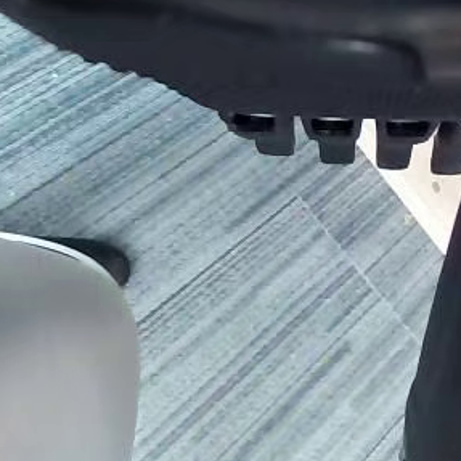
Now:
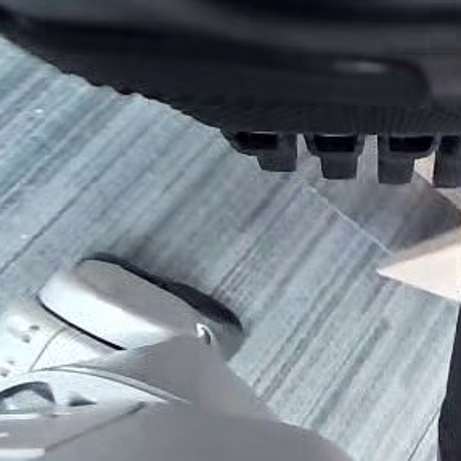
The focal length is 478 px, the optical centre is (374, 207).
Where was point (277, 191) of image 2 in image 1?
[270, 198]
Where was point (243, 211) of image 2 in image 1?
[233, 211]
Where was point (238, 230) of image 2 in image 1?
[224, 229]
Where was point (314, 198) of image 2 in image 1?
[304, 212]
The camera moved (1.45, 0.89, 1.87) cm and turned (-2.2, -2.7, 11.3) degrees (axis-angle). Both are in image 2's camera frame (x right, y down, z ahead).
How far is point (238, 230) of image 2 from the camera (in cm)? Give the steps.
Match in image 1: (224, 229)
Lens distortion: small
Corrected for the turn = (224, 229) rotated by (2.2, 2.7, -11.3) degrees = (254, 237)
Shift in x = 254 - 238 = 16 px
Pixels from centre = 254 - 374 = -120 px
Depth = (focal length * move right - pixels from centre * move ahead) / shift = (478 * 1.45 - (-120) * 1.87) / 16 = (693.1 - (-224.4)) / 16 = 917.5 / 16 = 57.3 cm
